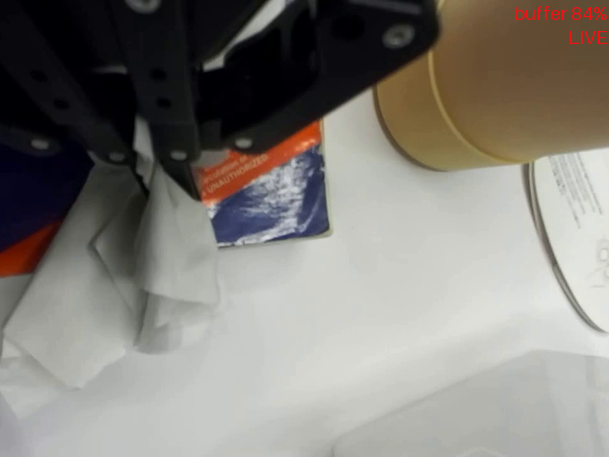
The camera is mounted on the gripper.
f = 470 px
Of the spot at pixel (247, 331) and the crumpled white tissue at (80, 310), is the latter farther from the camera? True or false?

false

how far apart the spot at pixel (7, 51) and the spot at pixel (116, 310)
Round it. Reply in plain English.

About 11 cm.

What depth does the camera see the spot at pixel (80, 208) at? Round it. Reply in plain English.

Estimated at 16 cm.

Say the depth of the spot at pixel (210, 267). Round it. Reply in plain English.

I'd estimate 16 cm.

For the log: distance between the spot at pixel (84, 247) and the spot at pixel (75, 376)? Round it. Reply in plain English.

Roughly 5 cm.

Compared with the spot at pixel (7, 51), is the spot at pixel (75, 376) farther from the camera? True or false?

true

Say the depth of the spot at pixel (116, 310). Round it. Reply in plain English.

About 16 cm.

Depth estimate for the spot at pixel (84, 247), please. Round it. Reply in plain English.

It's about 16 cm away.

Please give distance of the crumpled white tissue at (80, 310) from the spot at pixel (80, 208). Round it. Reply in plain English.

Looks like 4 cm.

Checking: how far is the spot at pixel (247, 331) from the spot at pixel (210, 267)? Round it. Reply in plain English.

Around 7 cm, point to point.

